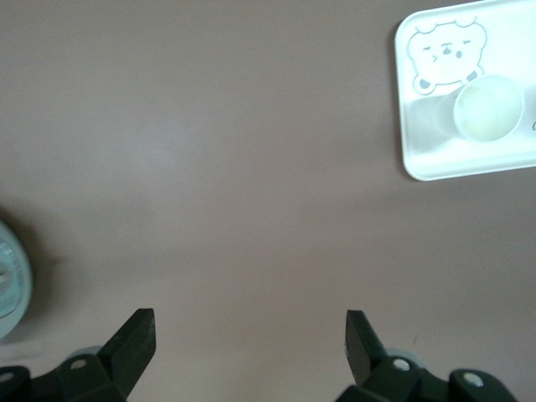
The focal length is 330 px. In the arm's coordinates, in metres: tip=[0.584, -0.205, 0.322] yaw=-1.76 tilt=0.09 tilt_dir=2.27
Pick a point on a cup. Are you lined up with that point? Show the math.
Cup: pixel (484, 109)
Spot straight below the gripper: (275, 212)
Gap right in the image ~ 0.274 m
Gap up in the image ~ 0.140 m
Image right, in the arm's axes = (cos(yaw), sin(yaw)) = (cos(-1.76), sin(-1.76)) = (-0.188, -0.982)
Image up, in the arm's axes = (-sin(yaw), cos(yaw)) = (0.982, -0.188)
Move = gap right * image right + gap up * image up = 0.274 * (-0.188, -0.982) + 0.140 * (0.982, -0.188) = (0.086, -0.295) m
Goal = tip + move = (0.584, -0.205) + (0.086, -0.295) = (0.670, -0.500) m
Distance to move = sqrt(0.086**2 + (-0.295)**2) = 0.307 m
Lined up (within 0.02 m)? 0.307 >= 0.02, so no
